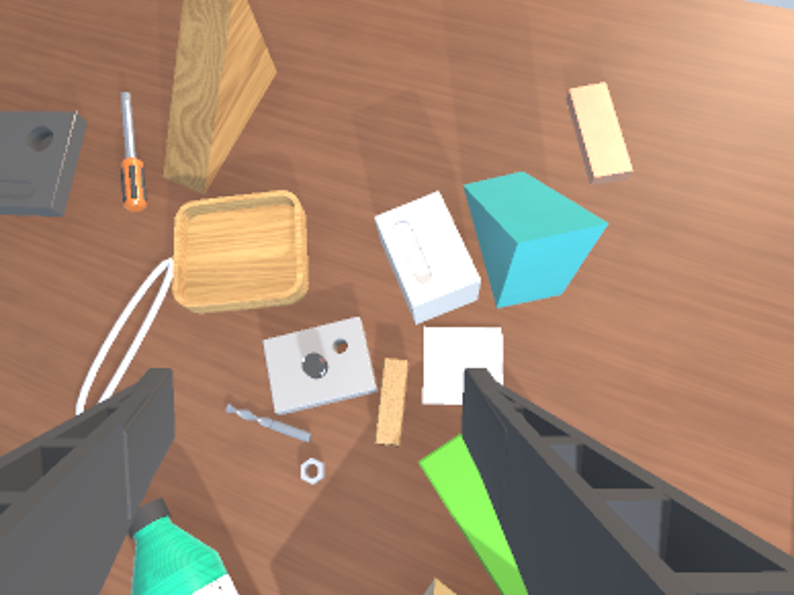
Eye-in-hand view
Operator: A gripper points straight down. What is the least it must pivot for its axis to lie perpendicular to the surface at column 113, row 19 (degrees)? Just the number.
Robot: 0
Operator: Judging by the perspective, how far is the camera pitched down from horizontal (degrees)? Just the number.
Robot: 74
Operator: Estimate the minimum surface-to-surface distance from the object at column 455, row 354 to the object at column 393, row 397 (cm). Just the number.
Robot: 1.1
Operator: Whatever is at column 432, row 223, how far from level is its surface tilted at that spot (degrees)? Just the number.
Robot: 0
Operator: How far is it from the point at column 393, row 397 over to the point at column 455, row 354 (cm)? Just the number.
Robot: 5.9
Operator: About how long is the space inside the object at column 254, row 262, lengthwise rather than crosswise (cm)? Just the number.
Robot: 9.8
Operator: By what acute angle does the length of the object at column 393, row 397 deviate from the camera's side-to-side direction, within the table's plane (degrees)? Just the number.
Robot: 84
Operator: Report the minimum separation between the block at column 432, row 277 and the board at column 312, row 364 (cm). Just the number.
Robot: 3.8
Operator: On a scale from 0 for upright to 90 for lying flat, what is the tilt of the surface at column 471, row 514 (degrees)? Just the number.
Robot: 90
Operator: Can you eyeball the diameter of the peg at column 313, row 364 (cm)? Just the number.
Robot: 1.7
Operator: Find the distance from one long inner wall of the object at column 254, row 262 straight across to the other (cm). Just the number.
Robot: 8.4
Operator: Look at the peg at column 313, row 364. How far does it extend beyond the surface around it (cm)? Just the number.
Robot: 1.3
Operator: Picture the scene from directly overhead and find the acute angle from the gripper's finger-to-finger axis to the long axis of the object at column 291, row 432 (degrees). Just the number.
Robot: 20
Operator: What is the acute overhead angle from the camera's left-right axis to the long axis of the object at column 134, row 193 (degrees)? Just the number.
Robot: 77
